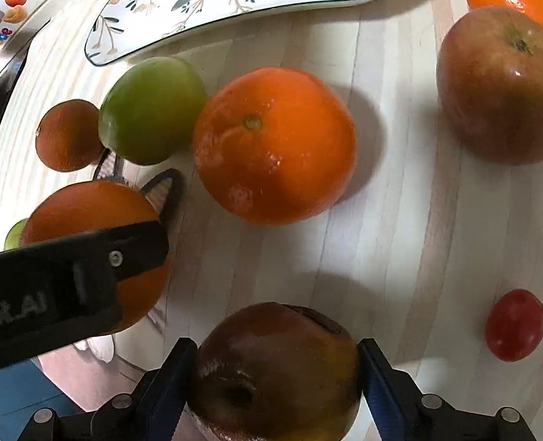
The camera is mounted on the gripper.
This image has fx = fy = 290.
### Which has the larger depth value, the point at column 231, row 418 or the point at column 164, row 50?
Looks like the point at column 164, row 50.

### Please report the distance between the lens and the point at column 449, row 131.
Approximately 10.5 cm.

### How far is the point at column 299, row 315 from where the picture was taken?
About 9.1 cm.

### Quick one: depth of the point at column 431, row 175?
10.6 cm.

